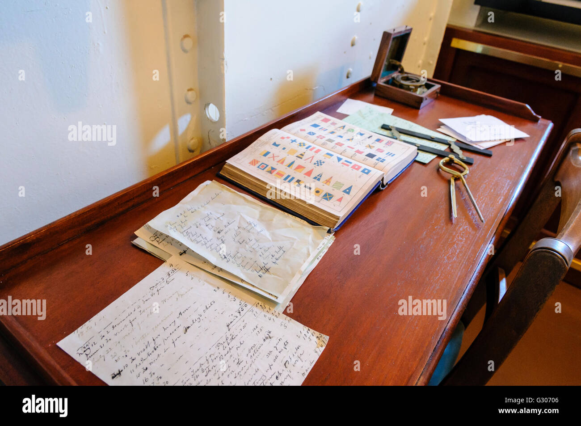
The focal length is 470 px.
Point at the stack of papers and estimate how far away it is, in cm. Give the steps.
Pixel: (237, 242)
Endpoints: (152, 219), (317, 261)
Apparent size = sqrt((317 - 152)^2 + (261 - 219)^2) = 170 px
True size ≈ 20.8 cm
Depth = focal length * true size / apparent size = 470 * 20.8 / 170 = 57.5 cm
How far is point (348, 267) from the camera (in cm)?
57.8
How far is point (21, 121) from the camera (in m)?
0.557
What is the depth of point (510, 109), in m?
1.023
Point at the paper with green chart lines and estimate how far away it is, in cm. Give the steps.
Pixel: (381, 118)
Endpoints: (351, 114), (445, 148)
Apparent size = sqrt((445 - 351)^2 + (148 - 114)^2) = 100 px
True size ≈ 19.2 cm
Depth = focal length * true size / apparent size = 470 * 19.2 / 100 = 90.2 cm
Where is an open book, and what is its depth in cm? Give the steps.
Pixel: (319, 168)
Endpoints: (220, 173), (412, 161)
Apparent size = sqrt((412 - 220)^2 + (173 - 161)^2) = 192 px
True size ≈ 28.3 cm
Depth = focal length * true size / apparent size = 470 * 28.3 / 192 = 69.3 cm
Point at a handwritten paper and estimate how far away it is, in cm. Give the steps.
Pixel: (192, 335)
Endpoints: (64, 338), (325, 342)
Apparent size = sqrt((325 - 64)^2 + (342 - 338)^2) = 261 px
True size ≈ 26.2 cm
Depth = focal length * true size / apparent size = 470 * 26.2 / 261 = 47.2 cm
